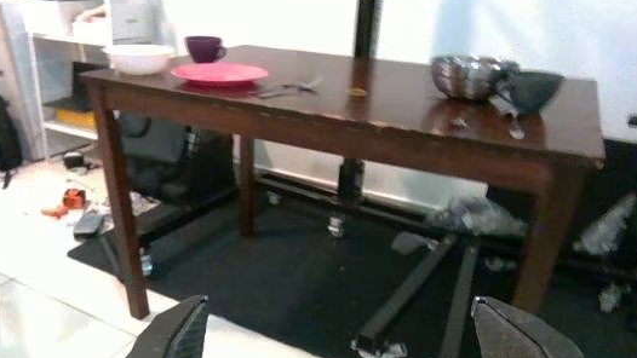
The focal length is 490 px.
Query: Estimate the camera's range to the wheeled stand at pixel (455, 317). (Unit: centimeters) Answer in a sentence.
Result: Along the camera's viewing axis, the wheeled stand at pixel (455, 317) is 117.4 centimeters out.
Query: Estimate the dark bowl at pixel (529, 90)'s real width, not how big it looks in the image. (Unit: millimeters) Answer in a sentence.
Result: The true width of the dark bowl at pixel (529, 90) is 91 millimeters.
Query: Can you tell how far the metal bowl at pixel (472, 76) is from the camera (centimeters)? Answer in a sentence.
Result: The z-distance from the camera to the metal bowl at pixel (472, 76) is 83.2 centimeters.
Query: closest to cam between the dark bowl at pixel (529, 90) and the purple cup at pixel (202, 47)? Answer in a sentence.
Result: Out of the dark bowl at pixel (529, 90) and the purple cup at pixel (202, 47), closest to the camera is the dark bowl.
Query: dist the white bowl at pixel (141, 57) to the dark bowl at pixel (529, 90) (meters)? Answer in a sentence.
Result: The straight-line distance between the white bowl at pixel (141, 57) and the dark bowl at pixel (529, 90) is 0.740 meters.
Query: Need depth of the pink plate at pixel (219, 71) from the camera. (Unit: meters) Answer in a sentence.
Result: Seen from the camera, the pink plate at pixel (219, 71) lies at a depth of 0.987 meters.
